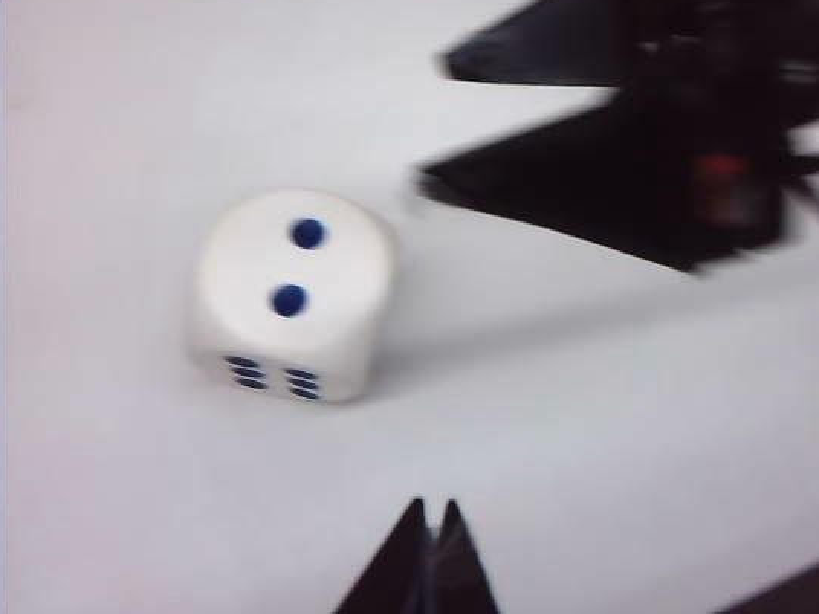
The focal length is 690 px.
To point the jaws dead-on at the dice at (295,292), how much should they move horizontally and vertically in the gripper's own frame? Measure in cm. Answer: Aligning the claw with the dice at (295,292) in the gripper's own frame takes 7.9 cm to the left and 8.0 cm down.
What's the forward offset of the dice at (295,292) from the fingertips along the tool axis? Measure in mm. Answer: The remaining forward travel before the fingers are even with the dice at (295,292) is 184 mm.
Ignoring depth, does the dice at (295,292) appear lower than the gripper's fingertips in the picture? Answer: No.
